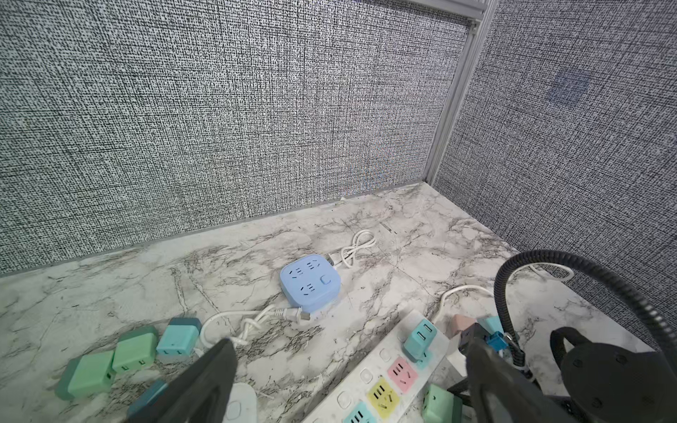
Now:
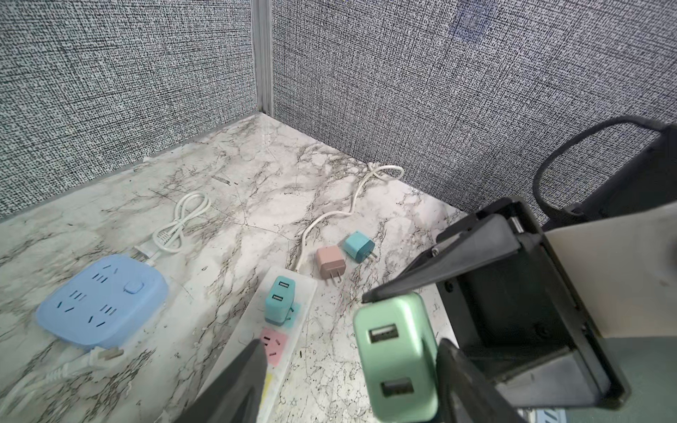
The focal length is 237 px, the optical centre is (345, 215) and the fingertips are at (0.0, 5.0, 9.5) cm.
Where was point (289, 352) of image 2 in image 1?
[416, 389]
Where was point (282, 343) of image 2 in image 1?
[412, 378]
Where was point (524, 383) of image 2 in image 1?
out of view
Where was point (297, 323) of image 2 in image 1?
[427, 369]
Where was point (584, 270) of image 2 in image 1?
out of view
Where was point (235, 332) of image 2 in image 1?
[377, 347]
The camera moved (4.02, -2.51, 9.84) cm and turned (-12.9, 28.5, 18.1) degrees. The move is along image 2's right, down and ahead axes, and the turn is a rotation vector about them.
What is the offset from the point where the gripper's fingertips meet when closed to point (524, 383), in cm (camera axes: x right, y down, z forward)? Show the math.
Match in image 1: out of view, so can't triangulate
Estimated depth ≈ 9.3 cm
Right of the camera ≈ 7.0 cm
Down from the camera ≈ 6.2 cm
From the fingertips = (right, down, depth) - fingertips = (7.0, 6.2, 9.3) - (0.0, 5.0, 9.5) = (7.0, 1.2, -0.2) cm
Would the fingertips close on that exact spot? no
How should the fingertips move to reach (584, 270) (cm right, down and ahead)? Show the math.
Match in image 1: out of view, so can't triangulate
Estimated depth ≈ 11.6 cm
Right of the camera ≈ 11.7 cm
Down from the camera ≈ 2.5 cm
From the fingertips = (right, down, depth) - fingertips = (11.7, 2.5, 11.6) - (0.0, 5.0, 9.5) = (11.7, -2.5, 2.1) cm
Would the fingertips close on that exact spot? no
